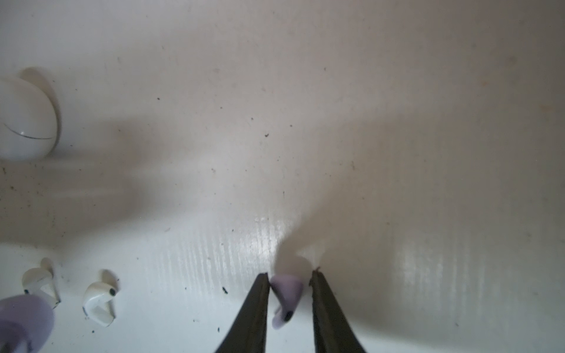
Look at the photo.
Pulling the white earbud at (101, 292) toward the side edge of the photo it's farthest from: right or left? right
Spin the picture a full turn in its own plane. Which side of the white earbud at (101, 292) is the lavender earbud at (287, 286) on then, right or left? right
